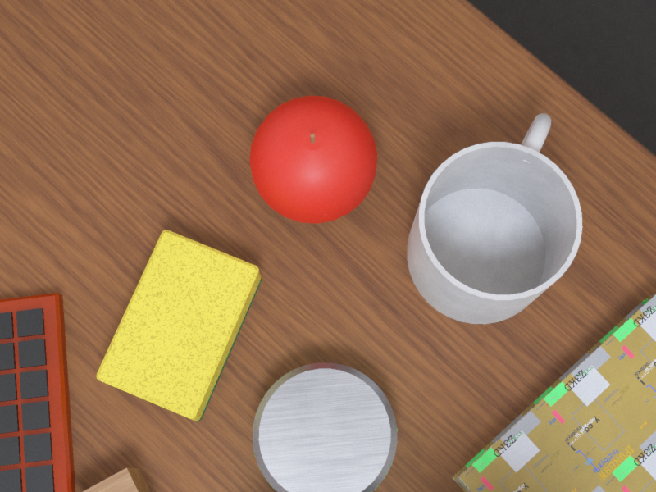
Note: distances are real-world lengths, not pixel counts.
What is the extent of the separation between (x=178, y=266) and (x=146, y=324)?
4.0 cm

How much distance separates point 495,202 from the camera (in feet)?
2.163

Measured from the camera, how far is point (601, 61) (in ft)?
3.625

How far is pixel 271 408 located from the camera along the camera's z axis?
60.0 cm

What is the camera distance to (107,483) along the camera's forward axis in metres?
0.587

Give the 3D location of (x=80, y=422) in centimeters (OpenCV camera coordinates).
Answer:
(-15.3, 10.9, 63.2)

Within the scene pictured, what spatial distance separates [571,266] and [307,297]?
0.169 metres

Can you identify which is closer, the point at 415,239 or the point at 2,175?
the point at 415,239

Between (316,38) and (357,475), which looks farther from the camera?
(316,38)

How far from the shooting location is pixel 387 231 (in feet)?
2.163

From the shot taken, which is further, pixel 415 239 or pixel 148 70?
pixel 148 70

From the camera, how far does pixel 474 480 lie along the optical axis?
0.593 metres

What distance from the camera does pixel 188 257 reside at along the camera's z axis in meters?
0.622

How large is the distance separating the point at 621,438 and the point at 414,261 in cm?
15.9

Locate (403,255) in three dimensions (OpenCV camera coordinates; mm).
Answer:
(48, 6, 656)

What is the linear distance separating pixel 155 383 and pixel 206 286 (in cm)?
6.5

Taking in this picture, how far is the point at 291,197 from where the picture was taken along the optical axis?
604 mm

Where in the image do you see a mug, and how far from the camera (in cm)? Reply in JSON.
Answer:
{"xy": [494, 230], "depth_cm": 65.5}
